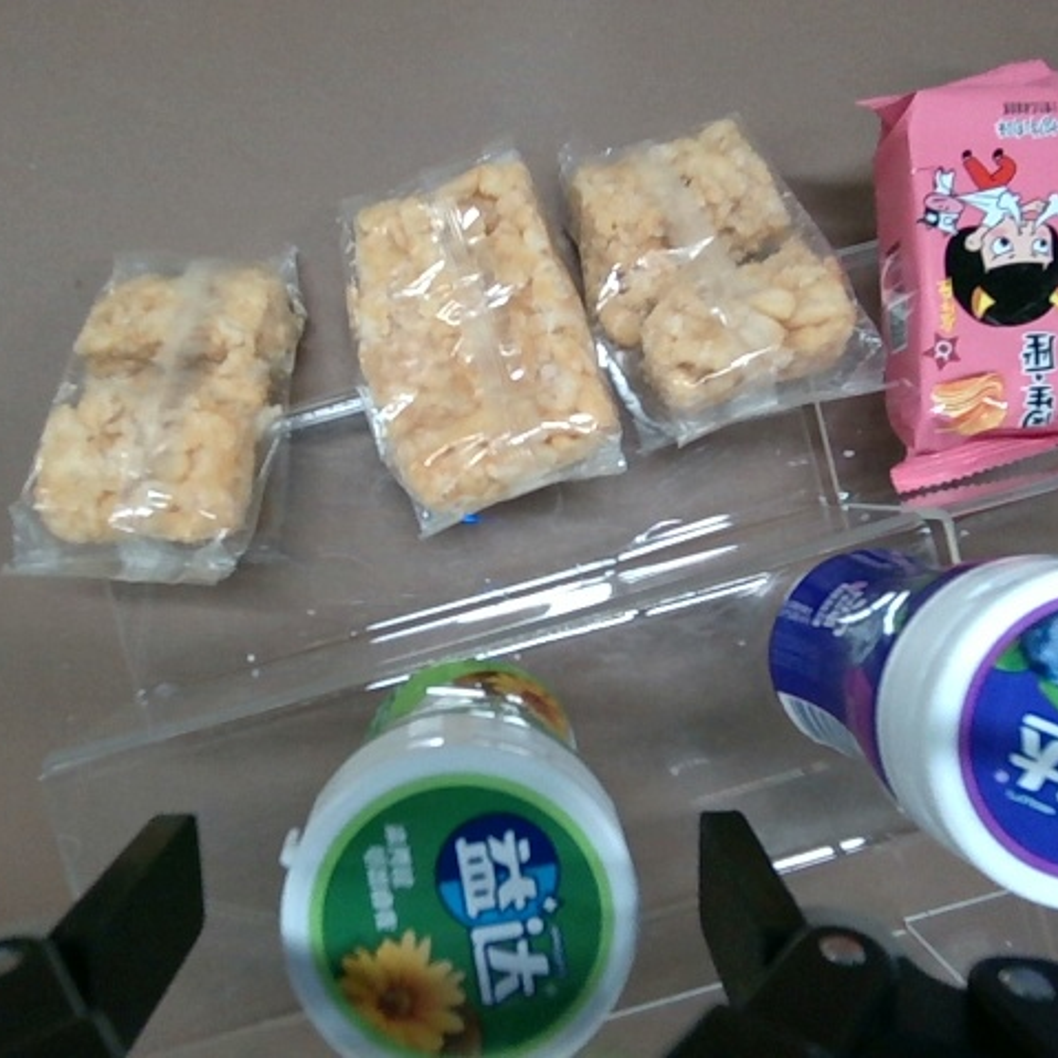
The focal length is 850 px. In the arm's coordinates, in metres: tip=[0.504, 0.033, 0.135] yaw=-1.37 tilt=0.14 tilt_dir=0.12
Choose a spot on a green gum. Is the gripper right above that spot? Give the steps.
Green gum: at (458, 904)
Going straight down, the gripper lands at: (457, 821)
Error right in the image ≈ 0.002 m
Error up in the image ≈ -0.001 m
Image right, in the arm's axes = (cos(yaw), sin(yaw)) = (cos(-1.37), sin(-1.37)) = (0.199, -0.980)
Image up, in the arm's axes = (-sin(yaw), cos(yaw)) = (0.980, 0.199)
Move = error right * image right + error up * image up = 0.002 * (0.199, -0.980) + (-0.001) * (0.980, 0.199) = (-0.001, -0.002) m
Target = tip + move = (0.504, 0.033) + (-0.001, -0.002) = (0.503, 0.031) m
Distance to move = sqrt((-0.001)^2 + (-0.002)^2) = 0.002 m
Lined up (within 0.02 m)? 0.002 < 0.02, so yes
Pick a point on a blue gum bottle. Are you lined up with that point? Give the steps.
Blue gum bottle: at (1030, 738)
Going straight down, the gripper lands at: (457, 821)
Error right in the image ≈ 0.089 m
Error up in the image ≈ 0.020 m
Image right, in the arm's axes = (cos(yaw), sin(yaw)) = (cos(-1.37), sin(-1.37)) = (0.199, -0.980)
Image up, in the arm's axes = (-sin(yaw), cos(yaw)) = (0.980, 0.199)
Move = error right * image right + error up * image up = 0.089 * (0.199, -0.980) + 0.020 * (0.980, 0.199) = (0.037, -0.083) m
Target = tip + move = (0.504, 0.033) + (0.037, -0.083) = (0.541, -0.050) m
Distance to move = sqrt(0.037^2 + (-0.083)^2) = 0.091 m
Lined up (within 0.02 m)? 0.091 >= 0.02, so no
